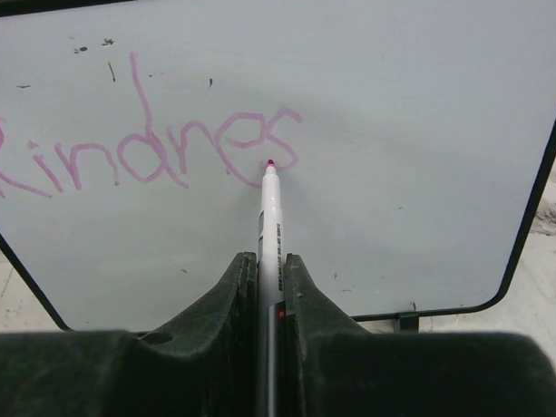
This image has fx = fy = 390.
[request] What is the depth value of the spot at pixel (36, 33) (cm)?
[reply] 15.9 cm
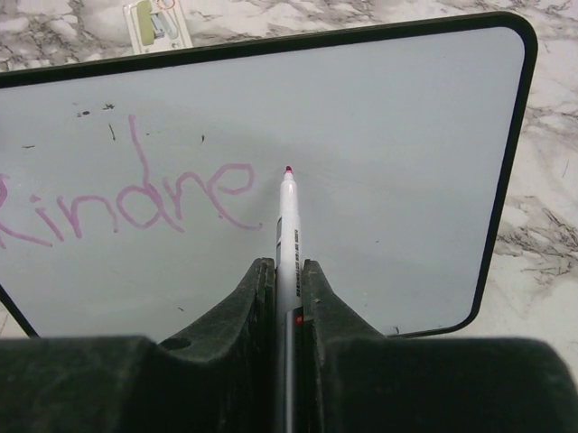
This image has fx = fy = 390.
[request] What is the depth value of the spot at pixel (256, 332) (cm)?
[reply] 9.5 cm
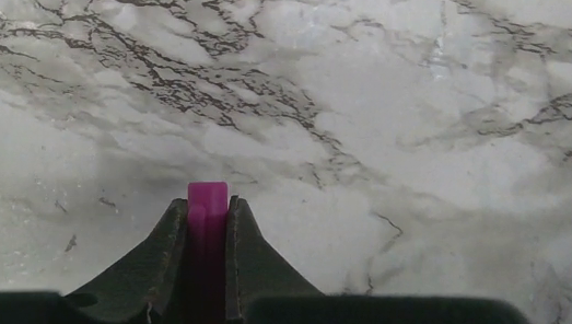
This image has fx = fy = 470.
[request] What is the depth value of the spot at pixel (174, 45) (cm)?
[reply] 15.4 cm
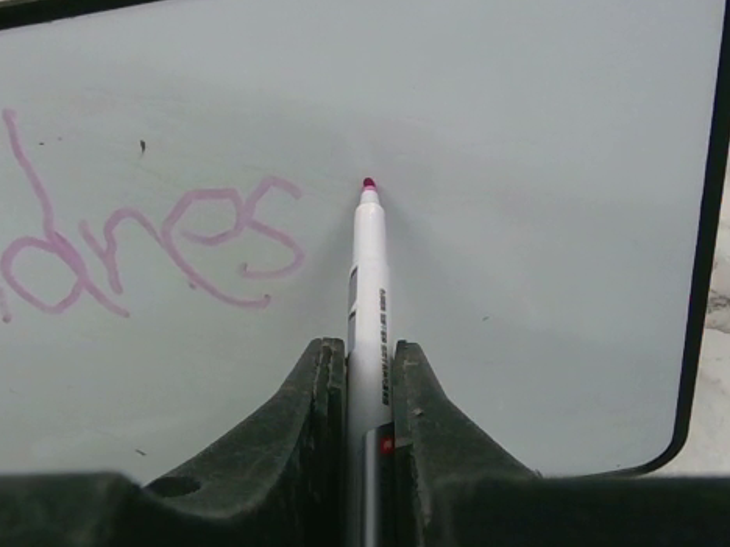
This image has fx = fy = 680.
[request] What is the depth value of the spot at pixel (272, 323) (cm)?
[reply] 21.4 cm
